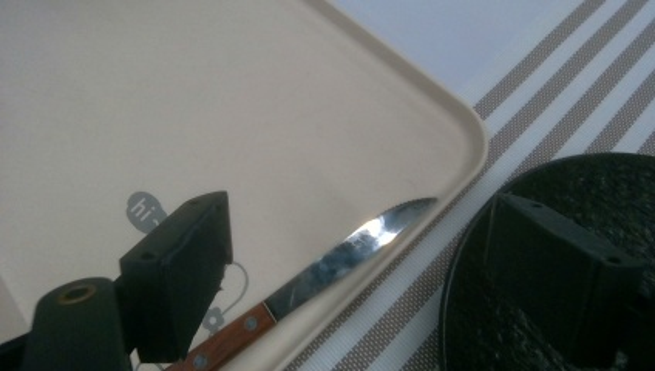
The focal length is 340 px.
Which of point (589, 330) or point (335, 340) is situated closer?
point (589, 330)

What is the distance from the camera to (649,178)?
178 mm

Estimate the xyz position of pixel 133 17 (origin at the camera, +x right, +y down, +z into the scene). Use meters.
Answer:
(-0.144, -0.124, 0.247)

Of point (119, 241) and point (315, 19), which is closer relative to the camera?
point (119, 241)

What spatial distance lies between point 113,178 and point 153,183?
0.025 metres

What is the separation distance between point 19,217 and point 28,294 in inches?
1.82

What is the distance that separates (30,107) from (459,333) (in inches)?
11.22

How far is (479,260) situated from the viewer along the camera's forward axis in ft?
0.519

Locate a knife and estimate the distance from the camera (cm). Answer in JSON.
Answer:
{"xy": [363, 238], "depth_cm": 18.1}

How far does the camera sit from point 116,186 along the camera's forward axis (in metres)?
0.197

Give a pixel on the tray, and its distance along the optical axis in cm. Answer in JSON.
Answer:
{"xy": [192, 99], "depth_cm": 21.9}

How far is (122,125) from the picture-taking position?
0.212 m

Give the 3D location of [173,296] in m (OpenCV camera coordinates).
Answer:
(-0.031, 0.022, 0.068)

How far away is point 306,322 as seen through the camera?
167 mm

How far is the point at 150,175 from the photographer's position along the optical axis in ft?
0.653

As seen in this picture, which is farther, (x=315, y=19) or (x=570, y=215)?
(x=315, y=19)

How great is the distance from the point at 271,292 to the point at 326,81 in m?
0.139

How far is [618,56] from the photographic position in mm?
239

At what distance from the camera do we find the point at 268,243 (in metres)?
0.183
